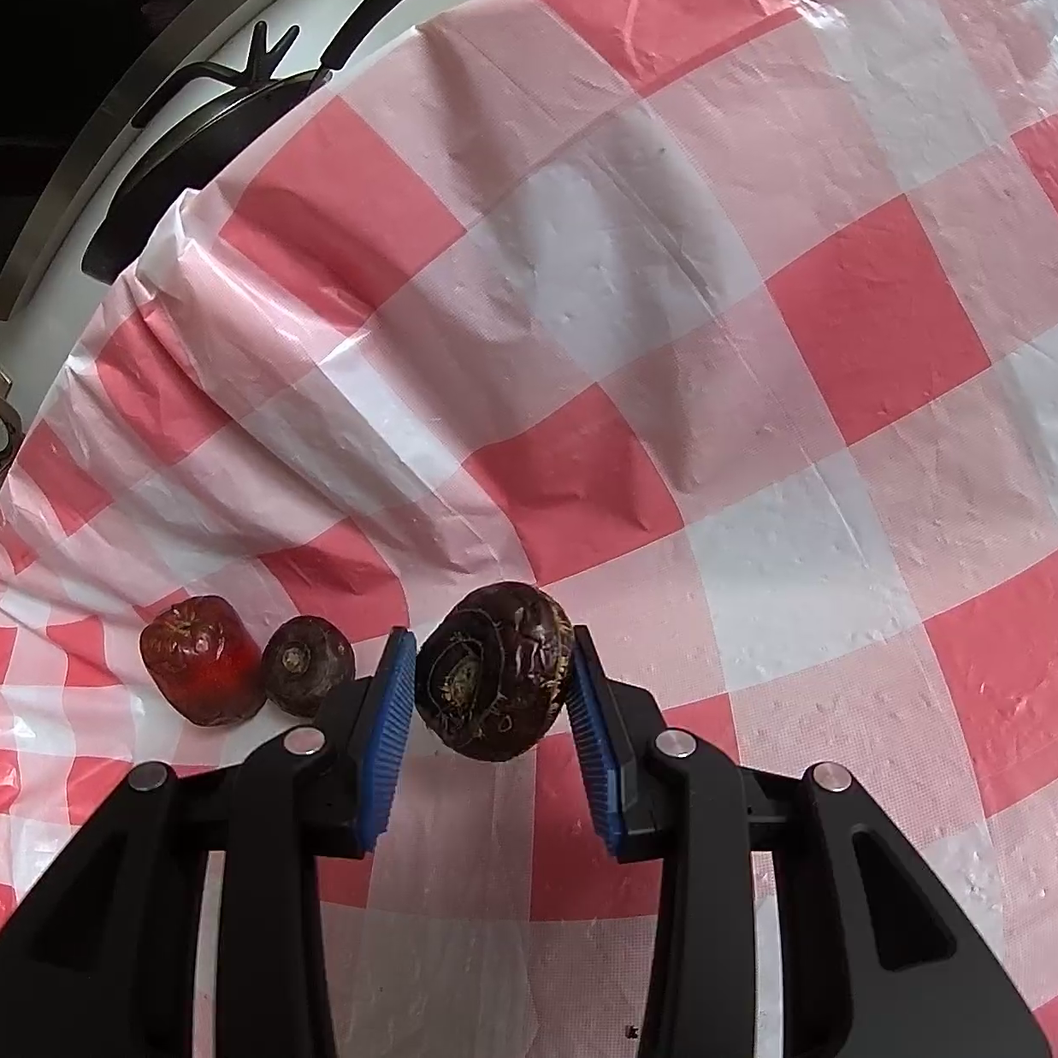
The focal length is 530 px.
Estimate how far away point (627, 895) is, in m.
0.099
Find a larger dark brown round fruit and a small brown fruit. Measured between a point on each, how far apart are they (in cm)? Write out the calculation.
Larger dark brown round fruit: pixel (498, 682), depth ≈ 10.3 cm
Small brown fruit: pixel (310, 665), depth ≈ 19.2 cm
Offset in the image plane ≈ 7.5 cm
Depth offset = 19.2 − 10.3 = 8.9 cm
Distance = √(offset in the image plane² + depth offset²) = √(7.5² + 8.9²) = 11.6 cm
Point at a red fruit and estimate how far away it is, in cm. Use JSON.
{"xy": [203, 661], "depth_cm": 19.6}
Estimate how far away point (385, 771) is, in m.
0.080
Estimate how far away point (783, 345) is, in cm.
12.3
